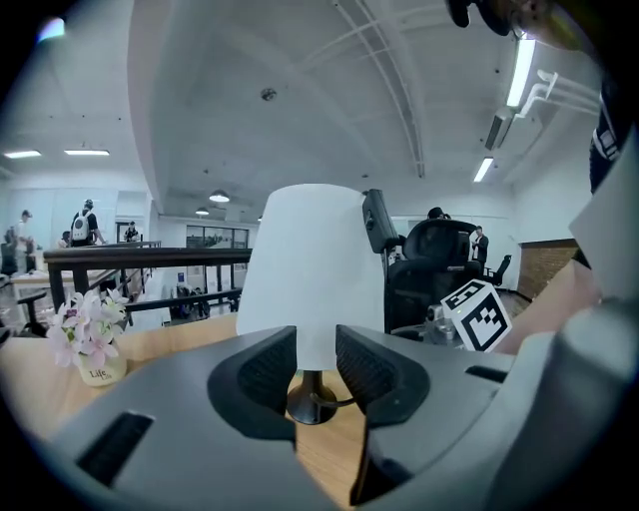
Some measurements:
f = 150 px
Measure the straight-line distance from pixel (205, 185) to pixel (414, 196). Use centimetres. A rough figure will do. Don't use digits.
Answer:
seven hundred seventy-eight centimetres
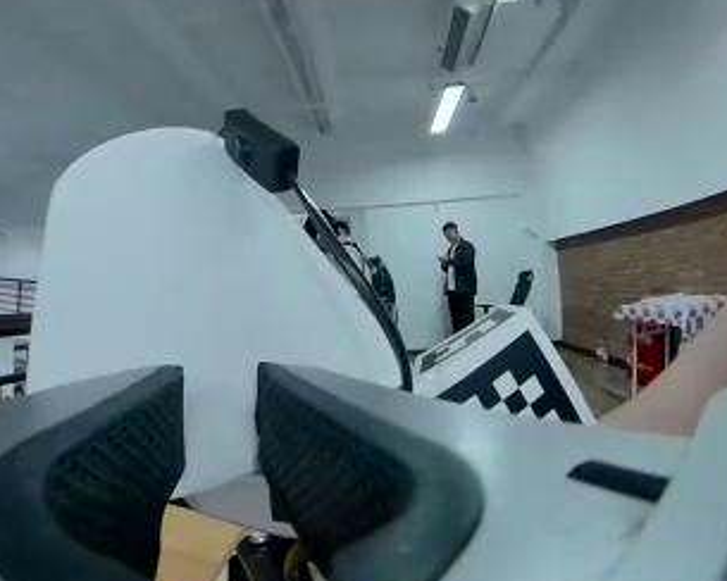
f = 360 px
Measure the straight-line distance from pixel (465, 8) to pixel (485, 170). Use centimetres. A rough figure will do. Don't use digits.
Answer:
three hundred seventy-one centimetres
